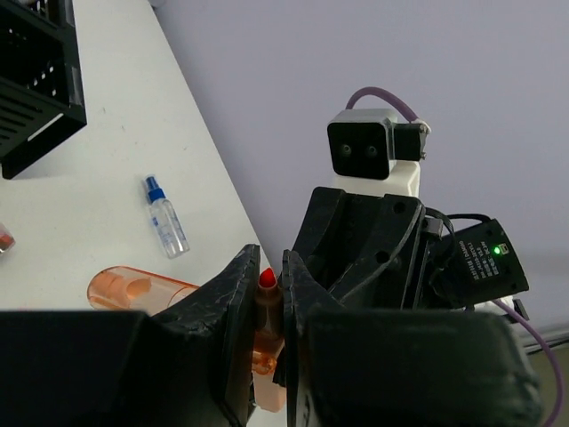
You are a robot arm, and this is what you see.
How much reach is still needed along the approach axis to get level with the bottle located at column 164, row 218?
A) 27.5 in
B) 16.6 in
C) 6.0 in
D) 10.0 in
D
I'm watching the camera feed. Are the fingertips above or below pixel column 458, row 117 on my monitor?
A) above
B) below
B
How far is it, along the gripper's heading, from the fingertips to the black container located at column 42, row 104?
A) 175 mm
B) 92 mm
A
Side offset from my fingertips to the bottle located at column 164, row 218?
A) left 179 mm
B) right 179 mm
A
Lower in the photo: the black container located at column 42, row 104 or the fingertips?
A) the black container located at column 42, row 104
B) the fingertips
B
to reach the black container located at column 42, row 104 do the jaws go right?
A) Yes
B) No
B
